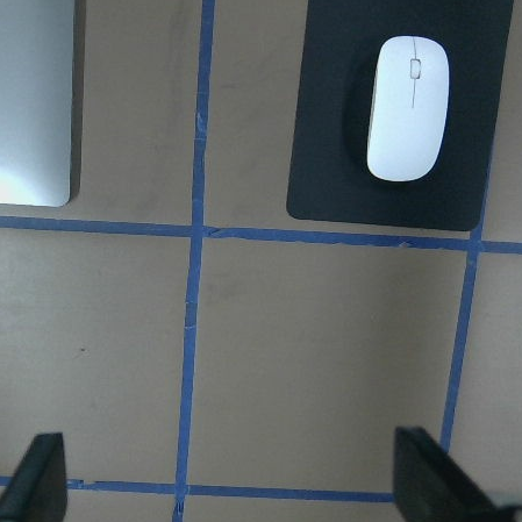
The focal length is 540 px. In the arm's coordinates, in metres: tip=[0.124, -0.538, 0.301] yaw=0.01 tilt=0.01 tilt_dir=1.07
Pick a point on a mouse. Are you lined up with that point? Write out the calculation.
Mouse: at (412, 73)
Spot straight below the gripper: (198, 279)
Offset right in the picture ≈ 0.167 m
Offset up in the picture ≈ 0.162 m
Picture right, in the arm's axes = (cos(yaw), sin(yaw)) = (cos(0.01), sin(0.01)) = (1.000, 0.010)
Picture up, in the arm's axes = (-sin(yaw), cos(yaw)) = (-0.010, 1.000)
Move = offset right × picture right + offset up × picture up = 0.167 × (1.000, 0.010) + 0.162 × (-0.010, 1.000) = (0.165, 0.164) m
New position = tip + move = (0.124, -0.538) + (0.165, 0.164) = (0.289, -0.374) m
Distance to move = √(0.165² + 0.164²) = 0.233 m
Lined up (within 0.02 m)? 0.233 ≥ 0.02, so no
